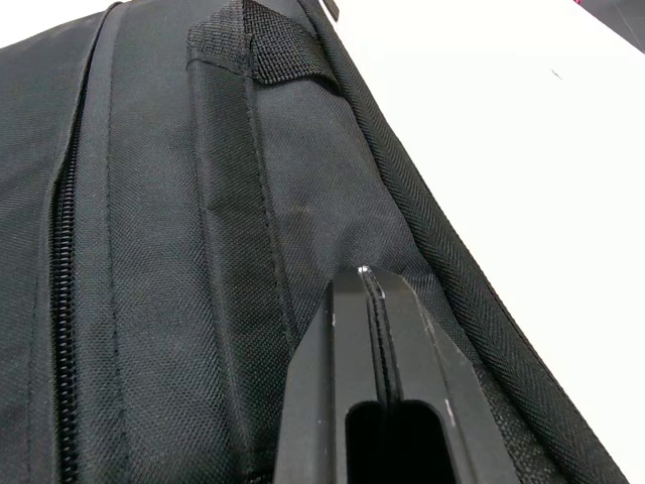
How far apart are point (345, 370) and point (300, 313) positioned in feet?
0.105

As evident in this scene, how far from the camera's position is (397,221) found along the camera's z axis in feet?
0.353

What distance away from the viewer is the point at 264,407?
78 mm

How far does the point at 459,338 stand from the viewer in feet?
0.304

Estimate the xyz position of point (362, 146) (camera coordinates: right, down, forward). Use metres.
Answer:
(0.012, -0.028, 0.120)

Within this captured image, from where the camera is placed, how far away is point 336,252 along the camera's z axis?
103 millimetres

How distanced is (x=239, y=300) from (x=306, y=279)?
0.69 inches

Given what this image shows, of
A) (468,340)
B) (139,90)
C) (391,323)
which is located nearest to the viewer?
(391,323)

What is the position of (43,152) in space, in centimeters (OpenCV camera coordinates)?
(-9.1, -2.9, 12.9)

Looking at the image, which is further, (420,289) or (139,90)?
(139,90)

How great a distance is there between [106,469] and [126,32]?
0.151 meters

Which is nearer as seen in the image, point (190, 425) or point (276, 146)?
point (190, 425)

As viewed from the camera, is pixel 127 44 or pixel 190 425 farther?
pixel 127 44

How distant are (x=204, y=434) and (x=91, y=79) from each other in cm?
13.0

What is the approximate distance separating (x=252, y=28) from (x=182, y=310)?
3.74 inches

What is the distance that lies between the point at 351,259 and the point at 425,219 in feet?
0.075

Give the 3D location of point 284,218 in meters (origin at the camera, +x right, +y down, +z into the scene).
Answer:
(-0.010, -0.006, 0.104)

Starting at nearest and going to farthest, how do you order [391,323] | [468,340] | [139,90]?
[391,323] → [468,340] → [139,90]

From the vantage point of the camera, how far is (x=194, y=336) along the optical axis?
0.085 meters

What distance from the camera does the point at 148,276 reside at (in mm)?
94

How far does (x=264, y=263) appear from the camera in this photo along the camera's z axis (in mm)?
96

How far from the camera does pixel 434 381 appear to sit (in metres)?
0.061

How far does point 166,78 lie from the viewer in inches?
5.12
